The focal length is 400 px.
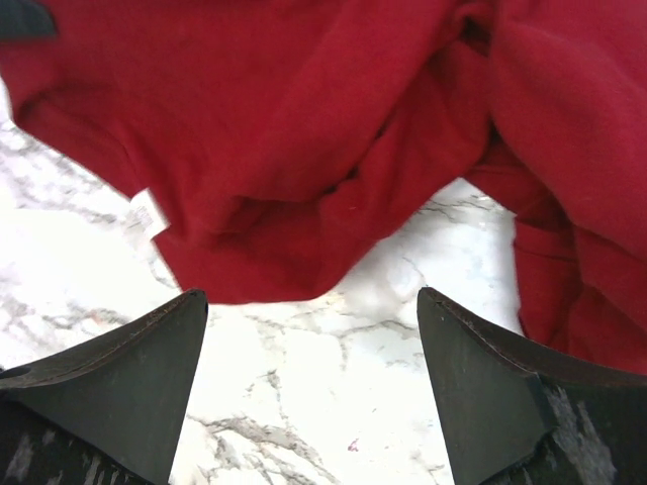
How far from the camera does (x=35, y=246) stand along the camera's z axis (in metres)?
0.323

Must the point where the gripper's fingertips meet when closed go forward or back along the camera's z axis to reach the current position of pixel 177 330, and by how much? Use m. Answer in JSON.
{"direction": "back", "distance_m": 0.029}

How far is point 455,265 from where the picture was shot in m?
0.234

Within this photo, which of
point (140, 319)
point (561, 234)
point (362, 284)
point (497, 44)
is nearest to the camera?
point (140, 319)

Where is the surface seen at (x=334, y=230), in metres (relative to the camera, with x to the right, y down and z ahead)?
(0.004, -0.007, 0.214)

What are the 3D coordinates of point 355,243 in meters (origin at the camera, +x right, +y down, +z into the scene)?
(0.015, -0.001, 0.207)

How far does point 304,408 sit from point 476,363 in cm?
20.3

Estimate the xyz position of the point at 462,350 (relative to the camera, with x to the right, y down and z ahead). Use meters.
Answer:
(0.034, 0.027, 0.099)

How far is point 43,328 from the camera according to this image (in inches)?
12.92

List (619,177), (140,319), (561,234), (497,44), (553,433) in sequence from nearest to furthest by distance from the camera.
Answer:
(553,433)
(140,319)
(619,177)
(497,44)
(561,234)

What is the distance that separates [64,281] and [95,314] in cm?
3.9

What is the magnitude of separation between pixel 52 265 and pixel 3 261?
54mm

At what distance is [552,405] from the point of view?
0.198 ft

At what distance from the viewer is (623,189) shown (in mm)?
137

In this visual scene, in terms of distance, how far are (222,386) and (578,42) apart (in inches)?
11.13

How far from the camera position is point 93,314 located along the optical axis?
312 mm

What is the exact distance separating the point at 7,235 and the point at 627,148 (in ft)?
1.383

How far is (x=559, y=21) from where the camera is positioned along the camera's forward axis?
0.158 metres

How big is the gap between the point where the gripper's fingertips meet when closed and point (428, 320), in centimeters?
4.4

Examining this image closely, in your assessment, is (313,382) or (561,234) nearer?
(561,234)

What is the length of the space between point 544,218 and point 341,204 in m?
0.102

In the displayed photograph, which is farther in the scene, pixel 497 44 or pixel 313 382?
pixel 313 382

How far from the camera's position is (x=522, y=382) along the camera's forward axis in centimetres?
7.0

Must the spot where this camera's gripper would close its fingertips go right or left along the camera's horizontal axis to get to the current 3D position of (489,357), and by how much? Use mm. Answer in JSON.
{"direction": "right", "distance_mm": 41}

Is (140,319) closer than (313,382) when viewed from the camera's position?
Yes

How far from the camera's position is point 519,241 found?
20.2 centimetres

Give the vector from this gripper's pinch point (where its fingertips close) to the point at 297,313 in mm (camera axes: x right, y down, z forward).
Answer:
(-13, 26, 115)
